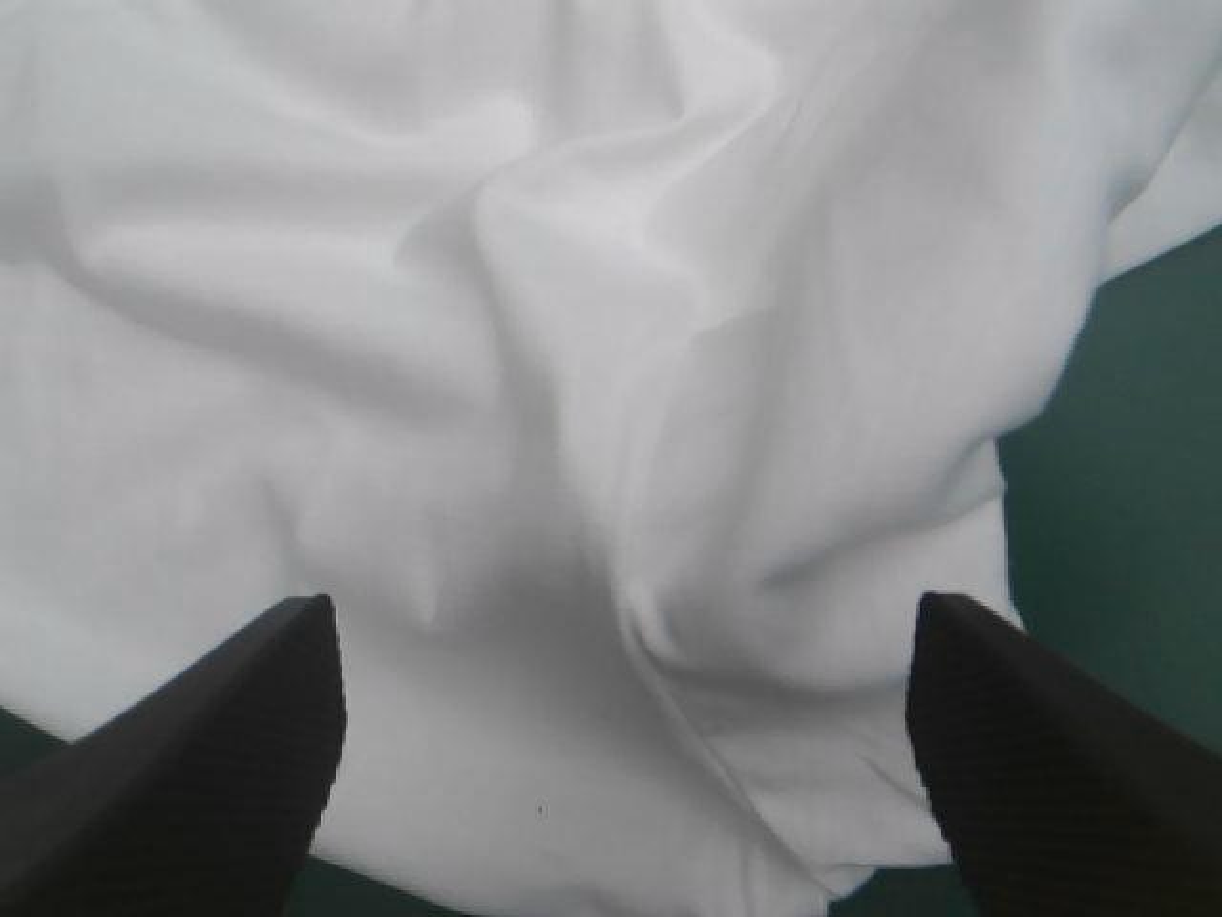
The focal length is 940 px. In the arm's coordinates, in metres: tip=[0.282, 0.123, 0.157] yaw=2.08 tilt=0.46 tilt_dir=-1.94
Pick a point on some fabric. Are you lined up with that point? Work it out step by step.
Fabric: pixel (596, 342)
Going straight down, the gripper lands at: (728, 563)
Offset right in the image: about -0.029 m
Offset up in the image: about 0.046 m
Image right, in the arm's axes = (cos(yaw), sin(yaw)) = (cos(2.08), sin(2.08)) = (-0.487, 0.873)
Image up, in the arm's axes = (-sin(yaw), cos(yaw)) = (-0.873, -0.487)
Move = offset right * image right + offset up * image up = -0.029 * (-0.487, 0.873) + 0.046 * (-0.873, -0.487) = (-0.026, -0.048) m
Target = tip + move = (0.282, 0.123) + (-0.026, -0.048) = (0.256, 0.075) m
Distance to move = sqrt((-0.026)^2 + (-0.048)^2) = 0.055 m
Lined up (within 0.02 m)? 0.055 >= 0.02, so no
